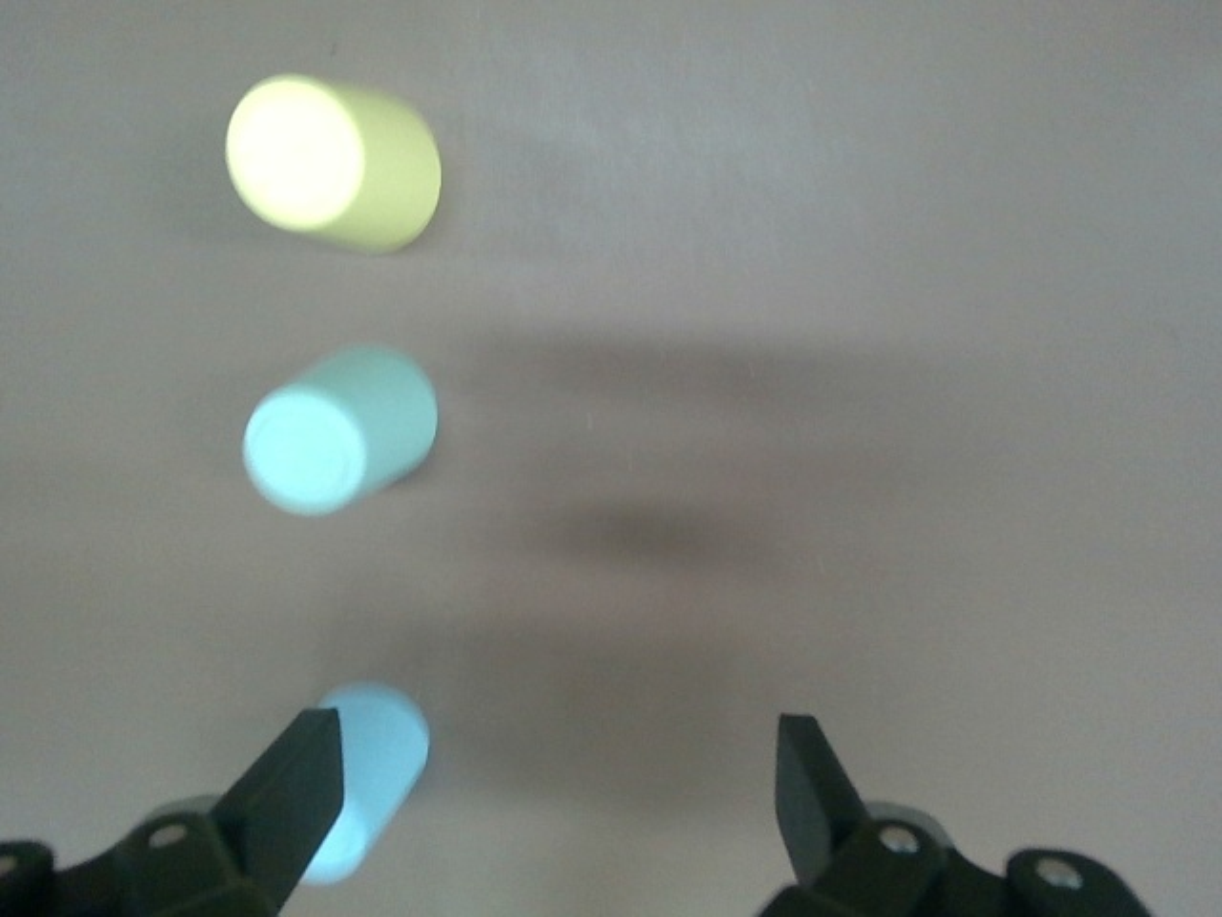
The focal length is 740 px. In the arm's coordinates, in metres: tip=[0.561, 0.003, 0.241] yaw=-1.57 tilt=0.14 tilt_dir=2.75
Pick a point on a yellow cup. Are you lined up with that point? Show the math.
Yellow cup: pixel (333, 161)
Going straight down, the gripper lands at: (615, 458)
Offset right in the picture ≈ -0.108 m
Offset up in the picture ≈ 0.144 m
Picture right, in the arm's axes = (cos(yaw), sin(yaw)) = (cos(-1.57), sin(-1.57)) = (0.001, -1.000)
Picture up, in the arm's axes = (-sin(yaw), cos(yaw)) = (1.000, 0.001)
Move = offset right × picture right + offset up × picture up = -0.108 × (0.001, -1.000) + 0.144 × (1.000, 0.001) = (0.144, 0.108) m
New position = tip + move = (0.561, 0.003) + (0.144, 0.108) = (0.705, 0.111) m
Distance to move = √(0.144² + 0.108²) = 0.180 m
Lined up (within 0.02 m)? 0.180 ≥ 0.02, so no
